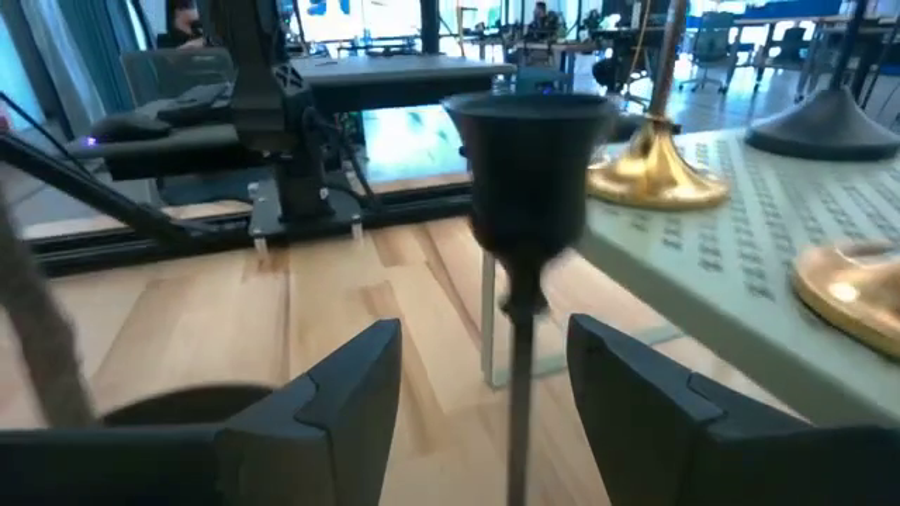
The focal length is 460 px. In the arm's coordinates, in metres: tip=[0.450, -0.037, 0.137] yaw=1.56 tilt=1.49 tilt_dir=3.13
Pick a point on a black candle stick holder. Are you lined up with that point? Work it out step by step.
Black candle stick holder: pixel (523, 211)
Where the gripper would land if lowered vertically: (489, 332)
Gap right in the image ≈ 0.005 m
Gap up in the image ≈ -0.012 m, after correcting for the viewing angle (in raw pixels, the point is above the landing spot)
Image right, in the arm's axes = (cos(yaw), sin(yaw)) = (cos(1.56), sin(1.56)) = (0.011, 1.000)
Image up, in the arm's axes = (-sin(yaw), cos(yaw)) = (-1.000, 0.011)
Move = gap right × image right + gap up × image up = 0.005 × (0.011, 1.000) + (-0.012) × (-1.000, 0.011) = (0.012, 0.005) m
Goal = tip + move = (0.450, -0.037) + (0.012, 0.005) = (0.462, -0.032) m
Distance to move = √(0.012² + 0.005²) = 0.013 m
Lined up (within 0.02 m)? 0.013 < 0.02, so yes
